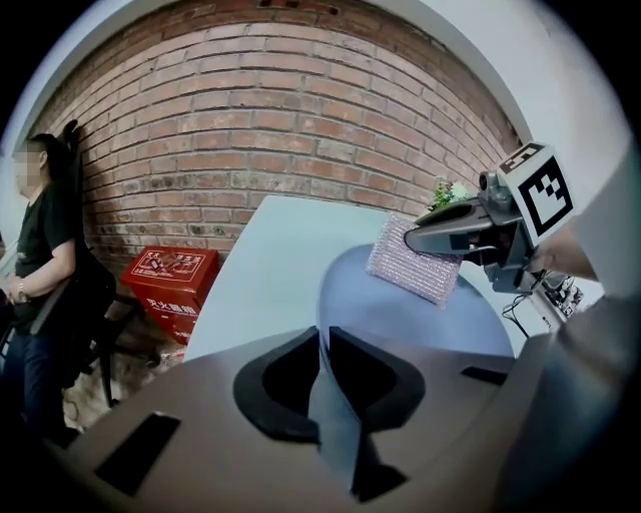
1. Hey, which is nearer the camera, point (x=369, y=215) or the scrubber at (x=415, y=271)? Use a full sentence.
Depth-wise, of point (x=369, y=215) and the scrubber at (x=415, y=271), the nearer is the scrubber at (x=415, y=271).
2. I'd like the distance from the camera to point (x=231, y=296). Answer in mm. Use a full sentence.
Point (x=231, y=296) is at a depth of 139 mm.
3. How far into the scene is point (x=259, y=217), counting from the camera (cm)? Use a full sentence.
Measured from the camera, point (x=259, y=217) is 29.5 cm away.
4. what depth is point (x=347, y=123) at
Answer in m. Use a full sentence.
From the viewpoint of this photo, point (x=347, y=123) is 0.343 m away.
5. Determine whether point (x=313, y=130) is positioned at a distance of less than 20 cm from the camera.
no
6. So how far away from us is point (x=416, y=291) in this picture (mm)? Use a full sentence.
The z-distance from the camera to point (x=416, y=291) is 178 mm.
